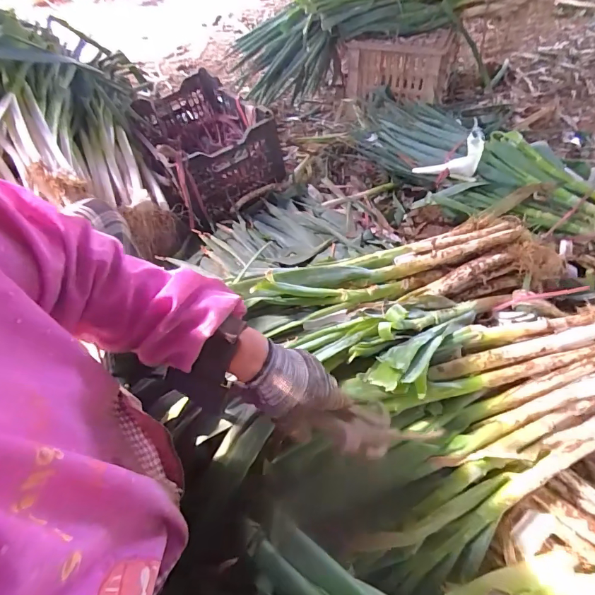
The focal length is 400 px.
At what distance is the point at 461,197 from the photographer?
1066mm

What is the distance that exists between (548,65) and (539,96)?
269 millimetres

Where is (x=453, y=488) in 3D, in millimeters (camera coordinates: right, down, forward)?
(231, 283, 585)

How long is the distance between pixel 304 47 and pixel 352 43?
163 millimetres

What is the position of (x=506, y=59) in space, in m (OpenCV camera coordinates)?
(0.862, -0.984, 1.633)

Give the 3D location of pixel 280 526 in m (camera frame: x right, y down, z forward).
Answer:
(-0.018, 0.254, 0.439)

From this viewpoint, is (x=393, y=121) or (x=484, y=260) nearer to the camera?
(x=484, y=260)

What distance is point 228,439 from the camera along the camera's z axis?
0.53 m

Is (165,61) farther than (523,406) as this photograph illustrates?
Yes

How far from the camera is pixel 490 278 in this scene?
2.724 ft

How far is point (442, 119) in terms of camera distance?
1242 millimetres

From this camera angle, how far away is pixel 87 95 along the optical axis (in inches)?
47.04

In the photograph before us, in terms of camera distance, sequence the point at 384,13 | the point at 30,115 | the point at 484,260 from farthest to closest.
1. the point at 384,13
2. the point at 30,115
3. the point at 484,260

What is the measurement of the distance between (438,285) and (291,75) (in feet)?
3.65

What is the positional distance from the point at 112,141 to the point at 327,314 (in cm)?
90.2

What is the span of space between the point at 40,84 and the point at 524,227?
127.4 cm

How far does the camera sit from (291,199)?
116.0 cm

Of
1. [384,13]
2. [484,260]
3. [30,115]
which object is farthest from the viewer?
[384,13]

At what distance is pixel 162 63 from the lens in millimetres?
2064

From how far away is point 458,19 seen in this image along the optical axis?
125.9cm

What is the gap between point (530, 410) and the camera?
60.4 cm

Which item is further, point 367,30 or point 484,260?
point 367,30

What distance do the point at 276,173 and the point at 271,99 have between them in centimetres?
57.6
